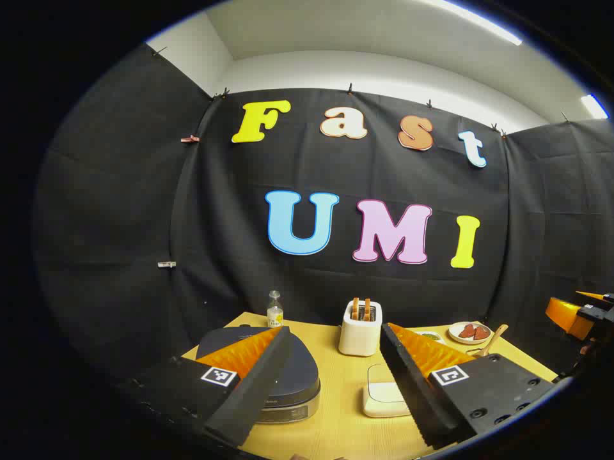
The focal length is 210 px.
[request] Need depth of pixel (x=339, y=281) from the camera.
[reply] 86.7 centimetres
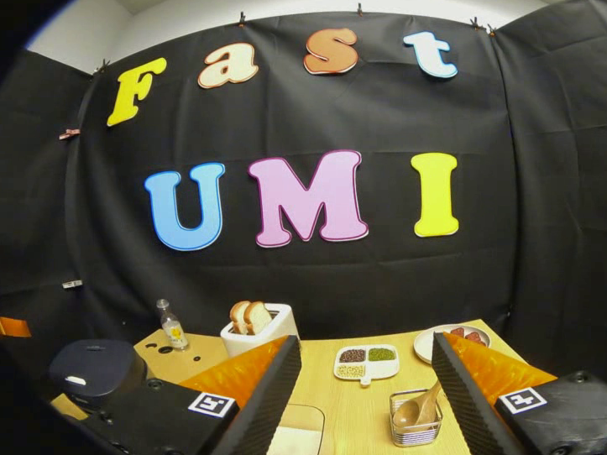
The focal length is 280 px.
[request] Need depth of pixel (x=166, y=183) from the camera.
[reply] 88.5 centimetres
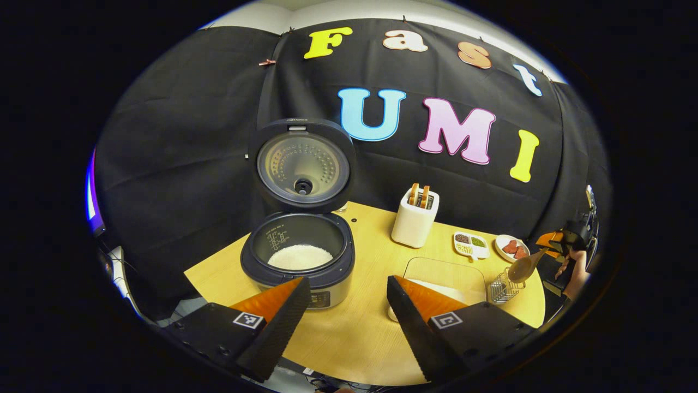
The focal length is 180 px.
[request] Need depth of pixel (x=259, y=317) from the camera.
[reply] 6.4 centimetres
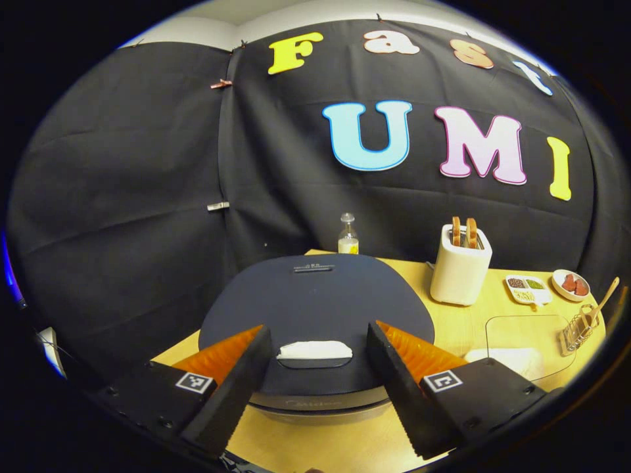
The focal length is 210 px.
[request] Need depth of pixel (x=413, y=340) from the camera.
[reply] 10.6 centimetres
